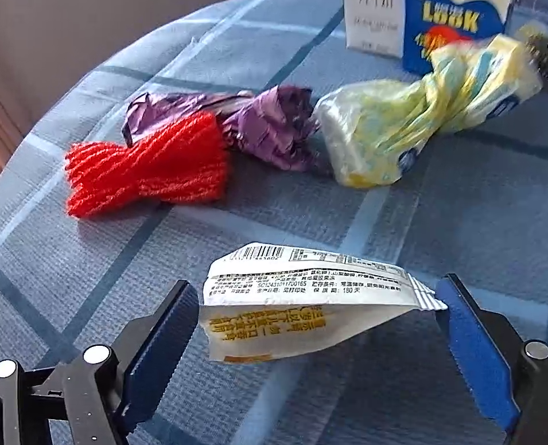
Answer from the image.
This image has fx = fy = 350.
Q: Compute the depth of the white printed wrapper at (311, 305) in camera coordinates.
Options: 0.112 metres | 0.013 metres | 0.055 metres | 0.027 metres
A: 0.112 metres
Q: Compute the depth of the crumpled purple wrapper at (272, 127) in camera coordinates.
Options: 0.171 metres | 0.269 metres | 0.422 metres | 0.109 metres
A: 0.171 metres
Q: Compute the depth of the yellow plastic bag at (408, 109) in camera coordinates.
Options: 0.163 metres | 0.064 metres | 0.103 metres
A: 0.163 metres
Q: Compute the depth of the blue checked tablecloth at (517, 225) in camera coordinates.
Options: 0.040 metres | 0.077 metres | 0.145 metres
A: 0.145 metres
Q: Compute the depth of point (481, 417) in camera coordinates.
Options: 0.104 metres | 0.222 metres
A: 0.104 metres
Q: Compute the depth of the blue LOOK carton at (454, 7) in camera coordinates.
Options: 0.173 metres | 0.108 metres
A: 0.173 metres
